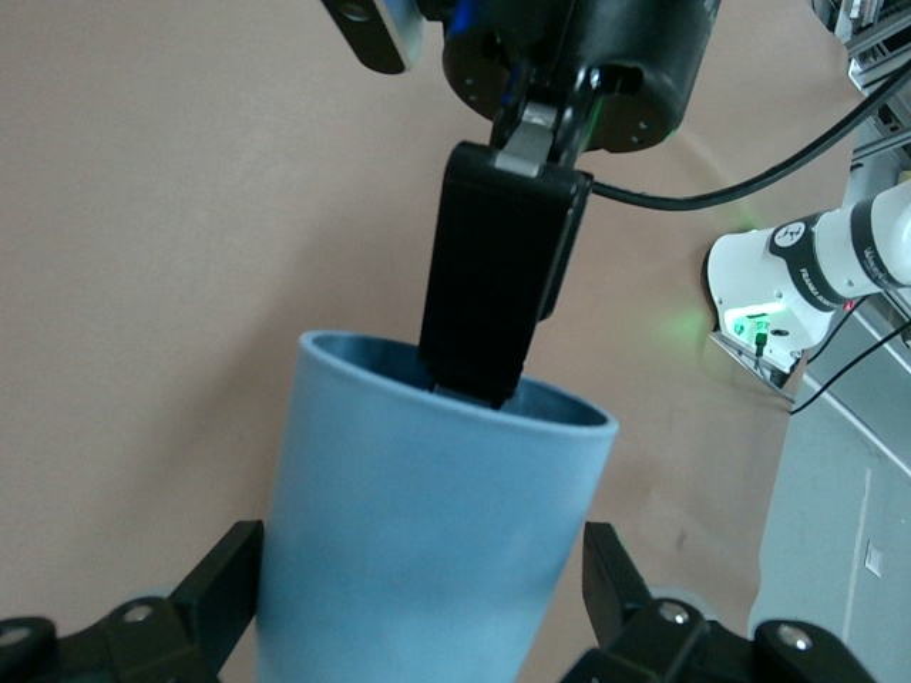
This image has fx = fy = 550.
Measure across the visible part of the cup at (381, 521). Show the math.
Real size ≈ 7.4 cm
Endpoints: (272, 501), (566, 555)
Apparent size = sqrt((566 - 272)^2 + (555 - 501)^2) = 299 px
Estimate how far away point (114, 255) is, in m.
0.430
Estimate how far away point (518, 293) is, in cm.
16.6
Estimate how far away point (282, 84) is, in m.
0.518
